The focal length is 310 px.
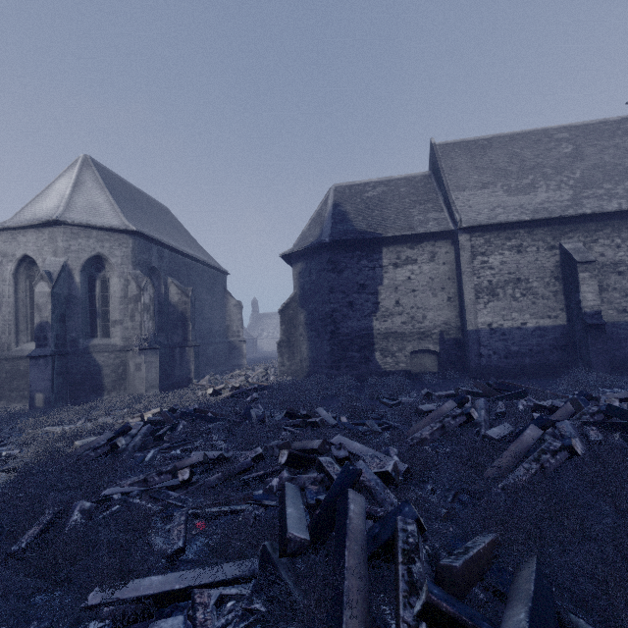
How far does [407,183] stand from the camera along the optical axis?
18234 millimetres

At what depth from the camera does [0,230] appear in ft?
42.0

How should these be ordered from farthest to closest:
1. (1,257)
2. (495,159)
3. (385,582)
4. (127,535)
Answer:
(495,159), (1,257), (127,535), (385,582)

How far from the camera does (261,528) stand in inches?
140

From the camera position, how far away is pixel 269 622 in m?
2.43

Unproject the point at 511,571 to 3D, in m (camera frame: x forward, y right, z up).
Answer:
(2.88, 1.81, -2.36)

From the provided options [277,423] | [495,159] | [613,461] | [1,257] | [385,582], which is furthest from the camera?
[495,159]

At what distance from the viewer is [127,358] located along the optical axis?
13695 mm

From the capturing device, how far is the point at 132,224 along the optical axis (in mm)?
14938

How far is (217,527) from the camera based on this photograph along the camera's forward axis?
362 cm

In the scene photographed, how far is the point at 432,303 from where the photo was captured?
15117 millimetres

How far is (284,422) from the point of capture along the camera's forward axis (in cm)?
790

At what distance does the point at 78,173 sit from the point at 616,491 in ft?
67.2

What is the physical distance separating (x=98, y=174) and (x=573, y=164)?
23.6 m

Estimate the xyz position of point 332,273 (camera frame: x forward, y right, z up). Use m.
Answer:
(15.90, 0.92, 2.06)

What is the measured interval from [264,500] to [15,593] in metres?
2.50

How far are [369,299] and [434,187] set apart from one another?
768cm

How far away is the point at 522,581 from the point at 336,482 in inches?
72.3

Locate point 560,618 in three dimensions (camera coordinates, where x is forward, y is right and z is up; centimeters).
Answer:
(230, 181, -223)

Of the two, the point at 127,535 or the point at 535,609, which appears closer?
the point at 535,609

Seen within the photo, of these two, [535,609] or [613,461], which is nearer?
[535,609]

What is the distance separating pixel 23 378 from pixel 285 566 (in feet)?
48.0
